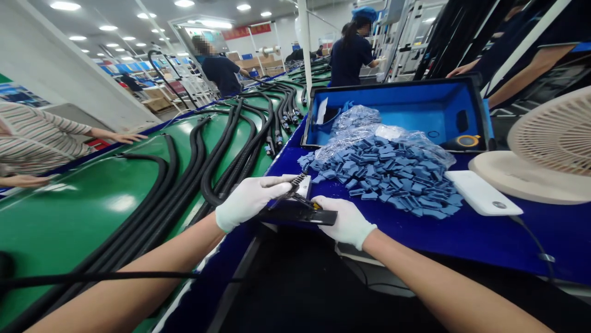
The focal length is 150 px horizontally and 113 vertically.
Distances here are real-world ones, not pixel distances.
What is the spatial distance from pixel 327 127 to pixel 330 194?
0.500 m

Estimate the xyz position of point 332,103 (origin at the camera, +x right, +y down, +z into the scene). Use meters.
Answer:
(0.171, -0.435, 0.764)

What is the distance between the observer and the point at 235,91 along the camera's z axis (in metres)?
2.166

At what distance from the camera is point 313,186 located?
1.498ft

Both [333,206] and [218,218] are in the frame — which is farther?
[333,206]

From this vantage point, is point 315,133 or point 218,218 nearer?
point 218,218

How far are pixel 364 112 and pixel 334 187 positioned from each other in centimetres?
45.0

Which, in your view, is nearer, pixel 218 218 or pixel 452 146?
pixel 218 218

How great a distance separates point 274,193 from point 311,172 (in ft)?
0.798

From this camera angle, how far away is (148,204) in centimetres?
53.5

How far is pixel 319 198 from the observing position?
316mm

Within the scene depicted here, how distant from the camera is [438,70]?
4.495 ft

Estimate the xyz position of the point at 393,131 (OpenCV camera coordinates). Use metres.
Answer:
(0.298, -0.146, 0.459)

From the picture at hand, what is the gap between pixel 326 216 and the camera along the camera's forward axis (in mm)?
242

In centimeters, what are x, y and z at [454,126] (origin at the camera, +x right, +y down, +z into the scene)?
(66.6, -22.4, 62.3)

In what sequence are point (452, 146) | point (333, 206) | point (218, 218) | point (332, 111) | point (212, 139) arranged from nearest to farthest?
1. point (218, 218)
2. point (333, 206)
3. point (452, 146)
4. point (332, 111)
5. point (212, 139)

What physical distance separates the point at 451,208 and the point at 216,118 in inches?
69.43

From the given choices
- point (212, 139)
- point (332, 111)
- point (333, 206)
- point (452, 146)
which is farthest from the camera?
point (212, 139)

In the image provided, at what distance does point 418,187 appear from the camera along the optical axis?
352mm

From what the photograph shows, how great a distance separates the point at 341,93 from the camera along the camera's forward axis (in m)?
0.722

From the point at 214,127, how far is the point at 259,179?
1.202m

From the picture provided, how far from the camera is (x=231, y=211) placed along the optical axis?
0.803ft

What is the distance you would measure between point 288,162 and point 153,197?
55.5 cm
